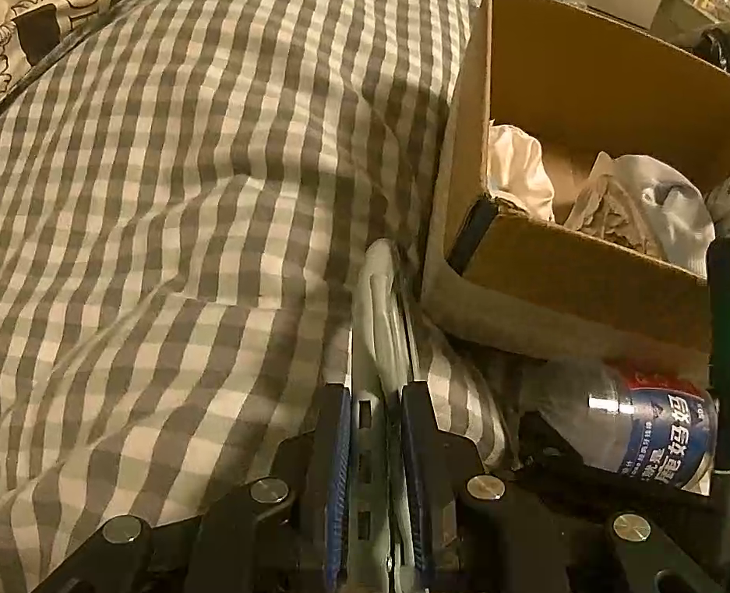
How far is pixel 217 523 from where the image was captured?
0.069 meters

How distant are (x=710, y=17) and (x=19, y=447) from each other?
2154 mm

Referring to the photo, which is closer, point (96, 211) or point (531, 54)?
point (96, 211)

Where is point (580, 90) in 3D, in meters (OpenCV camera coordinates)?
(0.146, -0.138, 0.279)

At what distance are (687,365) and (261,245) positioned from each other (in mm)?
208

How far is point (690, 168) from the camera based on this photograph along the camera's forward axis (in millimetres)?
304

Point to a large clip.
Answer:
(382,368)

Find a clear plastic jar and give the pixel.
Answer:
(640, 430)

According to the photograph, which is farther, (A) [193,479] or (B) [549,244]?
(B) [549,244]

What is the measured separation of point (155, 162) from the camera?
0.781 ft

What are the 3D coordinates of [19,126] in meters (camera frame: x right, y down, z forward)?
(-0.228, -0.109, 0.240)

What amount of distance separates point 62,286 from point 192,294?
80 millimetres

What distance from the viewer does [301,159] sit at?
0.233 m

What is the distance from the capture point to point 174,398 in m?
0.137

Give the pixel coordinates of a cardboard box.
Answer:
(554, 290)

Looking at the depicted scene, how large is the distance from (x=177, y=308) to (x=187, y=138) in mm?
111

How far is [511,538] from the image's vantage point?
0.064 meters

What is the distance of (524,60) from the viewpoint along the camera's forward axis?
269mm

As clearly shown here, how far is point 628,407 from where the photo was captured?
177 millimetres

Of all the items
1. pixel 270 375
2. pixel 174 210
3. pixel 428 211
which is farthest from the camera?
pixel 428 211

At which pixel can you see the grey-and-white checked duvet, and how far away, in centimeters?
(118,227), 22.7 centimeters
